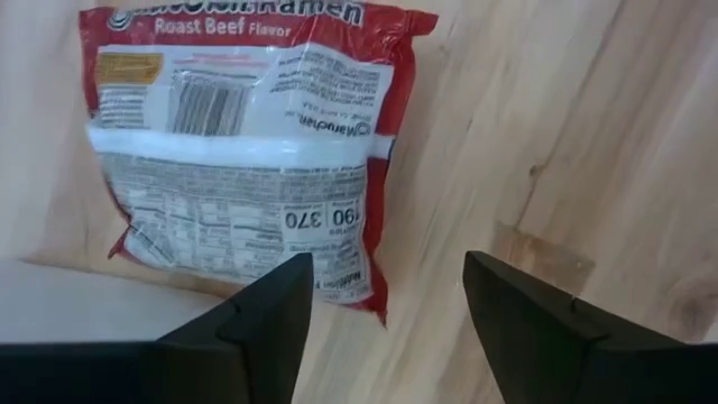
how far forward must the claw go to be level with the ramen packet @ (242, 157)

0.9in

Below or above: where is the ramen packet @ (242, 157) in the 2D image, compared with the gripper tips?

Above

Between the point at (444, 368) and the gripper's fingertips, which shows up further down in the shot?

The point at (444, 368)

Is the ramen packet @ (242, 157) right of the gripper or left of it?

Left

